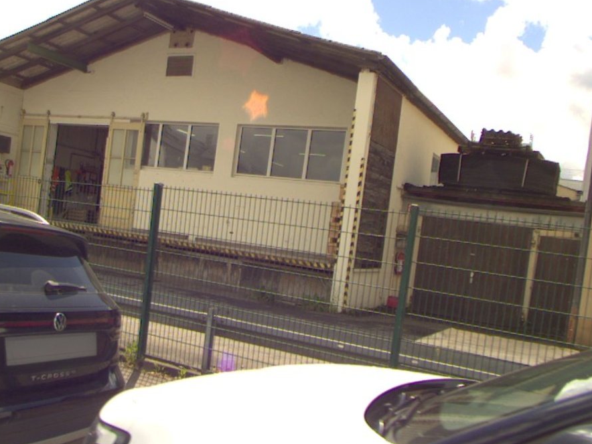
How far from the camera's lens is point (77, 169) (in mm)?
22613

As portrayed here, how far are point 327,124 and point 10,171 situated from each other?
10.3m

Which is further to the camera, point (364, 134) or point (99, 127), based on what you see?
point (99, 127)

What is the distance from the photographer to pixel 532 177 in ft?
48.7

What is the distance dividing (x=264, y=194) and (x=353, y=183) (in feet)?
12.0

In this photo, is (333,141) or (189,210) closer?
(189,210)

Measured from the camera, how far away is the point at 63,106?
769 inches

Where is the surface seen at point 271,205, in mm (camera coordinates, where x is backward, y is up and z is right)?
(-16417, 380, -643)

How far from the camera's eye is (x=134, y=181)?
18.2 m

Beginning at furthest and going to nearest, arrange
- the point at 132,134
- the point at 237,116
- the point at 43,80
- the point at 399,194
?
the point at 43,80, the point at 132,134, the point at 237,116, the point at 399,194

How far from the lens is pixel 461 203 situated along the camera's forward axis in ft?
50.3

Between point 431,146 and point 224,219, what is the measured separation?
5.71 metres

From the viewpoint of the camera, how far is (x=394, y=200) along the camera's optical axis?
15.4 metres

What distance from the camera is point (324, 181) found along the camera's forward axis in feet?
52.5

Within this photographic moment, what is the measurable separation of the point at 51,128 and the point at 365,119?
1089 cm

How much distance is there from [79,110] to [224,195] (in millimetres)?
5707

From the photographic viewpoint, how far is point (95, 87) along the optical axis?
19072 millimetres

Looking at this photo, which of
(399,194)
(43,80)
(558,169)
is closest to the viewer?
(558,169)

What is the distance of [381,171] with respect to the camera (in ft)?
46.7

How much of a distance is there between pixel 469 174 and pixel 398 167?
1.54 m

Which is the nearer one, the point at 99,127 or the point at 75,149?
the point at 99,127

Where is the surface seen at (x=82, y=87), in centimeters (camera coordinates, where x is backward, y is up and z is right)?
(-1925, 387, -637)

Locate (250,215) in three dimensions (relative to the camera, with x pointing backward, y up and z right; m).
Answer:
(-16.66, 0.14, -1.20)
